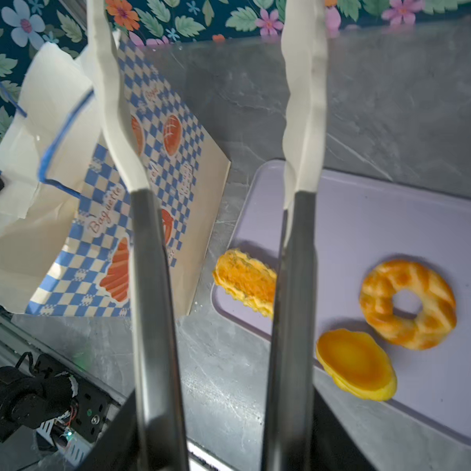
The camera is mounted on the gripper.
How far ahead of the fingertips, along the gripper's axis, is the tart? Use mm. 145 mm
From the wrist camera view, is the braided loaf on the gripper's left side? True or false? False
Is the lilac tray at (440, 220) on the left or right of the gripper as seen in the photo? Right
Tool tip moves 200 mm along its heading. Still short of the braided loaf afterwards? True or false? True
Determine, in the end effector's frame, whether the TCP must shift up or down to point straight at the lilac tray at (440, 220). Down
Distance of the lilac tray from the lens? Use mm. 364 mm
